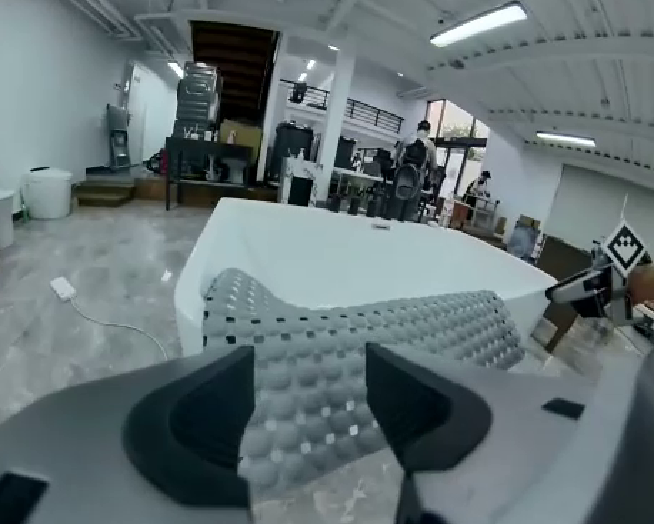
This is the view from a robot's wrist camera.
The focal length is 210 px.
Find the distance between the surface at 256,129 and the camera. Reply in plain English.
The surface at 256,129 has a depth from the camera of 2.65m.

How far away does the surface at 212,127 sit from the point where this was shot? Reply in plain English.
In this image, the depth of the surface at 212,127 is roughly 2.55m.

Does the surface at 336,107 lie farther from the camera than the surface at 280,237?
yes

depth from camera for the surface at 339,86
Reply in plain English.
The camera depth at the surface at 339,86 is 2.60m.

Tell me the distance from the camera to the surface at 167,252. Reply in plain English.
In this image, the depth of the surface at 167,252 is roughly 1.41m.

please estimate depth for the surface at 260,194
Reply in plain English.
From where the picture was taken, the surface at 260,194 is about 2.94m away.

